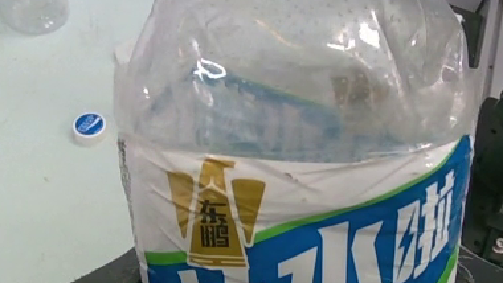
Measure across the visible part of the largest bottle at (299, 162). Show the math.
Actual size ≈ 5.9 cm
Opposite edges: (122, 162), (469, 162)
Size in the image = 469 - 122 = 347 px
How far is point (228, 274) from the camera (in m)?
0.085
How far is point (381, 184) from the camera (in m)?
0.080
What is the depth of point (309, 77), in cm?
7.9
